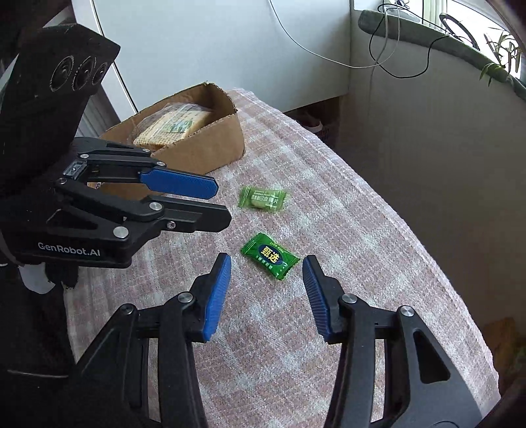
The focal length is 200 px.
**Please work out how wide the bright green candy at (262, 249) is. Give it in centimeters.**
Close to 2.1 cm.

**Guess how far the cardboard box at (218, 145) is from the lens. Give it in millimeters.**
Around 212 mm.

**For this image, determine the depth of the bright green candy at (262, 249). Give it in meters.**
I'd estimate 0.170 m.

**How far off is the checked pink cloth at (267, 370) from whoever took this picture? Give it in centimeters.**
Around 11.7 cm.

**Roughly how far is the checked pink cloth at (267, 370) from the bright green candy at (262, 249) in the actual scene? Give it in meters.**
About 0.103 m, straight-line.

